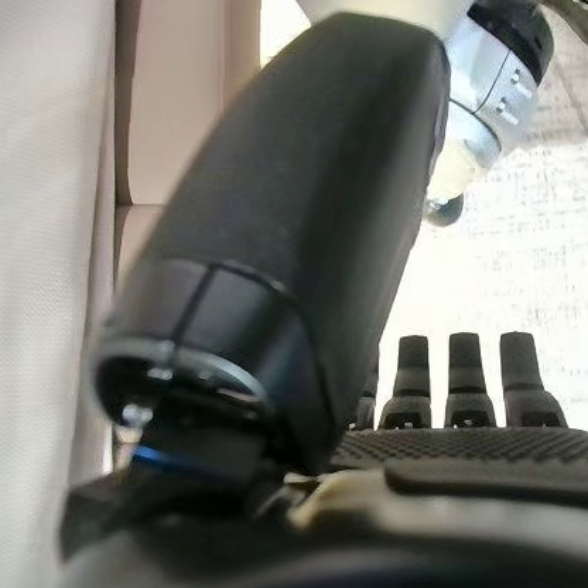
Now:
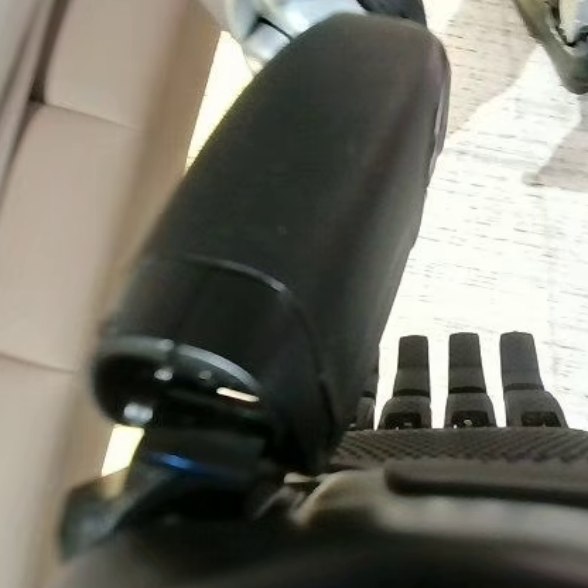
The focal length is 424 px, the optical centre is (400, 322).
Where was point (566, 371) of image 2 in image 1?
out of view
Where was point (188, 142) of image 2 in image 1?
hidden
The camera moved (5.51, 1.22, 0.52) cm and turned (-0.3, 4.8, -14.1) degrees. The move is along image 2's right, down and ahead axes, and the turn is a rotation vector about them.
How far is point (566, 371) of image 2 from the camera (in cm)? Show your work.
Same point in image 1: out of view, so can't triangulate
Depth ≈ 56.1 cm
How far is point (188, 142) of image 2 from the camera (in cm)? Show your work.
Same point in image 1: hidden, so can't triangulate
Depth ≈ 46.5 cm
